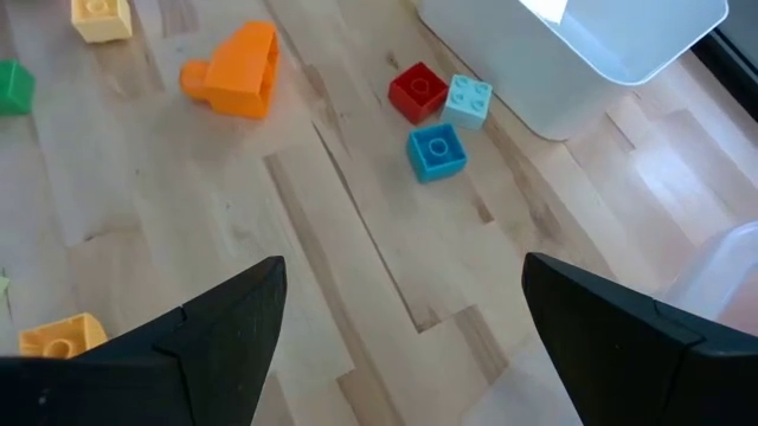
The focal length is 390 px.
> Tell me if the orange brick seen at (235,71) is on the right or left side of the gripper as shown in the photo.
left
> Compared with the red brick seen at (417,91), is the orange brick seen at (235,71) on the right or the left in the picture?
left
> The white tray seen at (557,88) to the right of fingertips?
yes
